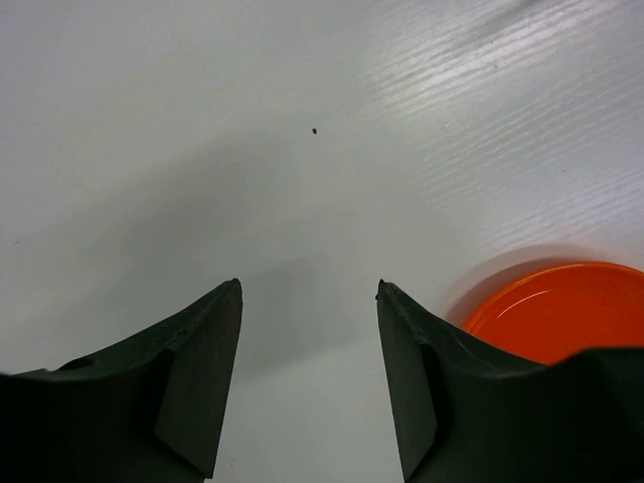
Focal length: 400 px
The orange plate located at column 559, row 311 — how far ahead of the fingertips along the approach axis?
about 3.7 centimeters
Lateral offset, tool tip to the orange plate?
14.8 centimeters to the right
